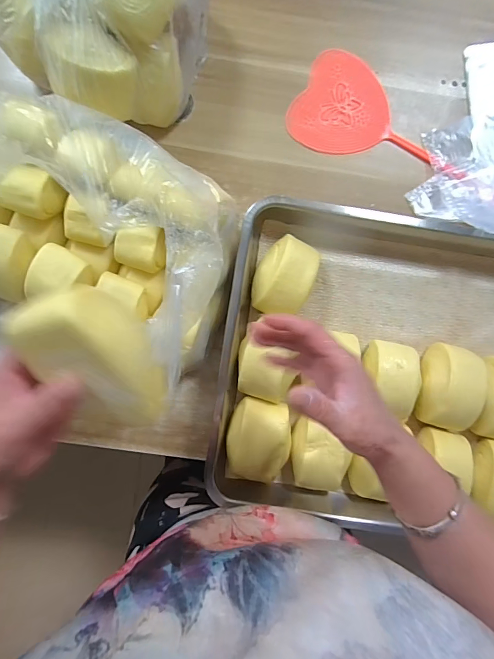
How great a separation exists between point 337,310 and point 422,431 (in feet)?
0.65

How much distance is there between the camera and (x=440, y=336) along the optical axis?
19.68 inches

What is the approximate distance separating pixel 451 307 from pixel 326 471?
0.922ft

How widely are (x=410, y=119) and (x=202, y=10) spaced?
12.84 inches

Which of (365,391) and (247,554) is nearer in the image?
(247,554)

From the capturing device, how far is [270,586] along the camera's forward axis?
0.22 meters

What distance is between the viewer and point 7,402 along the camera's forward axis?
238mm

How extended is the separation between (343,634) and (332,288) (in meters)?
0.38

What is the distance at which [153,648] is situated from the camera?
0.608 feet

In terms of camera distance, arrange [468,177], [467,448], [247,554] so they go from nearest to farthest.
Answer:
[247,554] < [467,448] < [468,177]

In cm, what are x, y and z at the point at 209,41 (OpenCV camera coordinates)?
(-5.4, -41.1, 51.7)

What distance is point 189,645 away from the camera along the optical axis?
19.0 centimetres

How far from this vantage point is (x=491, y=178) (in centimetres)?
50.4

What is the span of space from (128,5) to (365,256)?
0.40m

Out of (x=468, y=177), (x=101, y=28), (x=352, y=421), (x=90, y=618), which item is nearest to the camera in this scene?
(x=90, y=618)

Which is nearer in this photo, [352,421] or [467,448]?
[352,421]

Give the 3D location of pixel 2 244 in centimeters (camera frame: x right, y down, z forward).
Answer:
(-31.2, -10.8, 46.6)

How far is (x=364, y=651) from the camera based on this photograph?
0.20 meters

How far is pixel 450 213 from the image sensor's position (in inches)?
20.25

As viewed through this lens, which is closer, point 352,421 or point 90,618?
point 90,618

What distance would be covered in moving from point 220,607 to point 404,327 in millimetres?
410

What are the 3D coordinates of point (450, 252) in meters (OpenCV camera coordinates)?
(0.281, -0.106, 0.496)

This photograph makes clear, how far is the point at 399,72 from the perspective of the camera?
552 millimetres
